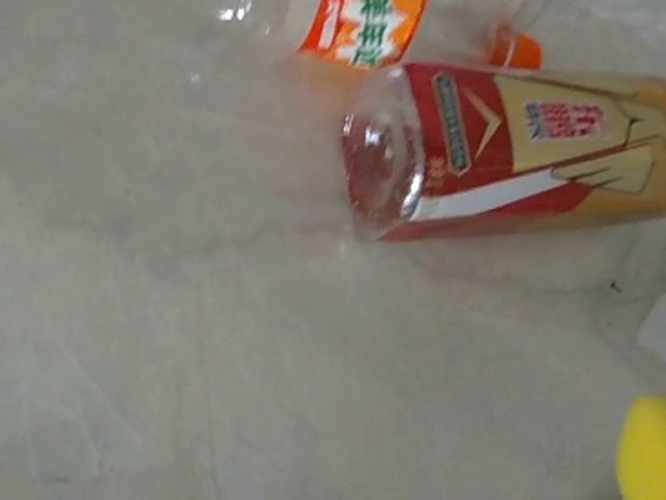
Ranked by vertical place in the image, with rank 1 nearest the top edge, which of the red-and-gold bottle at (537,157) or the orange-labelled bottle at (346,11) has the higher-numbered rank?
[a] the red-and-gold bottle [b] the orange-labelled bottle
a

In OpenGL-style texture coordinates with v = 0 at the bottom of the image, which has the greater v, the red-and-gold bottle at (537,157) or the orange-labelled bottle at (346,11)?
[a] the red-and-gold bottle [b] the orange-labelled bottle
b

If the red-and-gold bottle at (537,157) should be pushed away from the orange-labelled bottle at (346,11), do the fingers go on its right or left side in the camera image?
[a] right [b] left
b

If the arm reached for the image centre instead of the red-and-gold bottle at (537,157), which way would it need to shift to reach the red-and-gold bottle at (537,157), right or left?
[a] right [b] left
a

